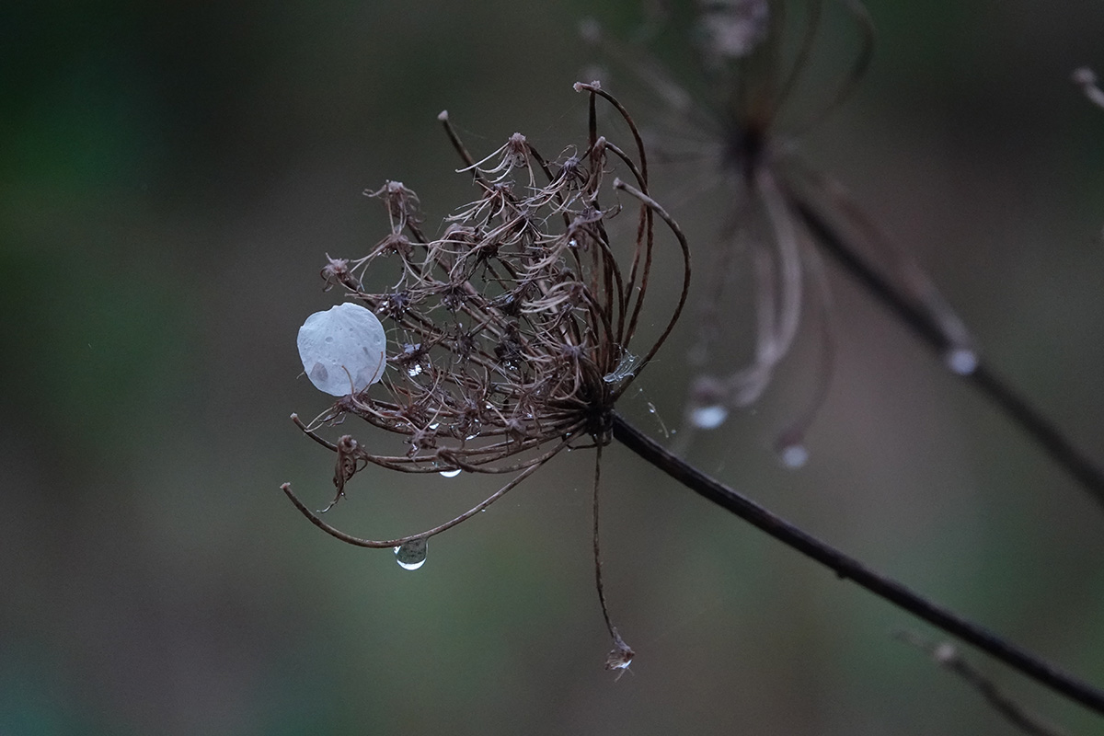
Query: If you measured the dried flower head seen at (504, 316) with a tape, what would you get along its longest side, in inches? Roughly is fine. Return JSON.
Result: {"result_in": 2}
